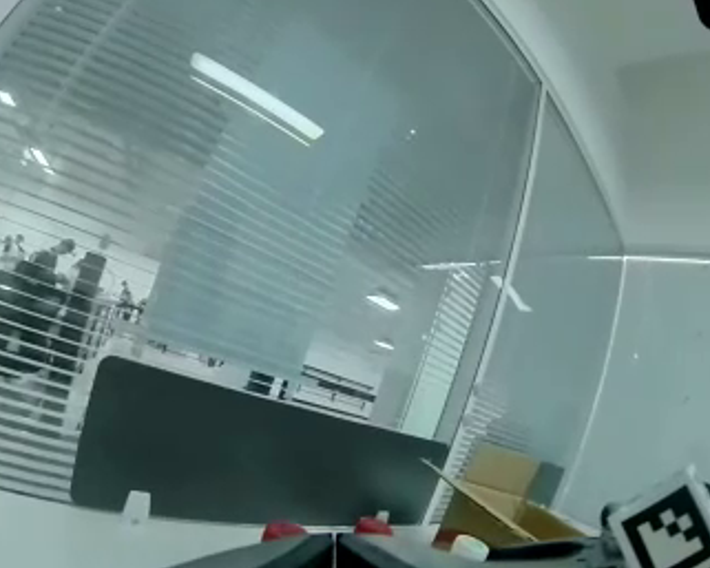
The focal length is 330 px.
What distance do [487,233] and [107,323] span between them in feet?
3.16

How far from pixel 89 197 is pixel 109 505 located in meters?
0.47

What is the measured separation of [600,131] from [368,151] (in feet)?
4.56

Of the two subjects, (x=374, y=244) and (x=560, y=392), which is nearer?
(x=374, y=244)

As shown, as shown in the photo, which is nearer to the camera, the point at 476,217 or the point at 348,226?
the point at 348,226

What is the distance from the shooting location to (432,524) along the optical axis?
77.3 centimetres

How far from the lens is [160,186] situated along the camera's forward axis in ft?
1.63

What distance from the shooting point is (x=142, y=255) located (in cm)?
47.9

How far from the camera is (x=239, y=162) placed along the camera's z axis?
1.888 feet

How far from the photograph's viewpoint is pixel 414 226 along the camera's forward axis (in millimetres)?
809

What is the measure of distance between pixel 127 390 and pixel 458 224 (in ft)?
2.77

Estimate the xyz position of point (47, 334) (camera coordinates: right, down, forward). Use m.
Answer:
(-0.453, 0.051, 0.378)

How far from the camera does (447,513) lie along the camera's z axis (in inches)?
21.29

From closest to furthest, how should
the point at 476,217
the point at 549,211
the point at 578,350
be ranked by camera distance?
the point at 476,217 → the point at 549,211 → the point at 578,350

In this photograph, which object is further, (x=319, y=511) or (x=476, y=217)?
(x=476, y=217)

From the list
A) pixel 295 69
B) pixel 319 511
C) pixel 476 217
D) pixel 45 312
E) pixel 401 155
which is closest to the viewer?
pixel 45 312

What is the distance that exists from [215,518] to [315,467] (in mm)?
207

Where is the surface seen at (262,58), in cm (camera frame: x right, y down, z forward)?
(-16.5, -43.7, 59.1)

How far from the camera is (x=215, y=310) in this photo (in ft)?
1.79

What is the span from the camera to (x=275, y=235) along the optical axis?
0.61m

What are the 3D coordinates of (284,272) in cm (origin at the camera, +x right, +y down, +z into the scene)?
(-13.2, -2.3, 62.2)

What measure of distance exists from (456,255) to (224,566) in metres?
0.90

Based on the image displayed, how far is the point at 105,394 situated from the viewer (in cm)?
37.0
